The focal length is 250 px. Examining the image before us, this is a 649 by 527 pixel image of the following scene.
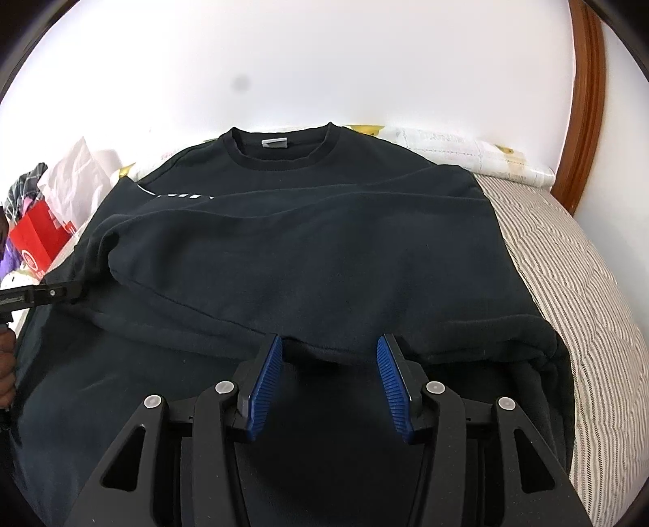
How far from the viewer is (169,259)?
0.526ft

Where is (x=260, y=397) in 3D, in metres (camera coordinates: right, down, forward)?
(-0.024, 0.040, 0.075)

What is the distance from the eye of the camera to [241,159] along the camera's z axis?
30.3 cm

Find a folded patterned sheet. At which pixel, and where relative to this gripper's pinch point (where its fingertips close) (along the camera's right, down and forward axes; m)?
[487, 158], offset (0.240, -0.221, 0.173)

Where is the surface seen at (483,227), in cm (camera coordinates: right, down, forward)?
(13.5, -4.5, 19.0)

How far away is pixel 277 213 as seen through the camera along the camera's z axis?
193 millimetres

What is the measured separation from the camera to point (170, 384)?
116 millimetres

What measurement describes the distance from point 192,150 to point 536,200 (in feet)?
1.790

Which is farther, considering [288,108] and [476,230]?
[288,108]

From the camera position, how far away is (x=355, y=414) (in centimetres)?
11.1

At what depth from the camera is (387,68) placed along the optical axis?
0.271 m

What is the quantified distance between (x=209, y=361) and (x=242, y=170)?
0.255 meters

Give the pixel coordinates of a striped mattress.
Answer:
(568, 260)

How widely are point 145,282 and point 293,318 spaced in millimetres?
120

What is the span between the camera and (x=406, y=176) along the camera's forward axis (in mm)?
253

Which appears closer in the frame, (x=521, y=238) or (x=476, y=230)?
(x=476, y=230)

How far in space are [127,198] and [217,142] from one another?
160 millimetres

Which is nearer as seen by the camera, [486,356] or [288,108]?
[486,356]

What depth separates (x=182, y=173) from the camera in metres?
0.300

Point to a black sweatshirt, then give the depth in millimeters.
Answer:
[308, 243], 167 millimeters
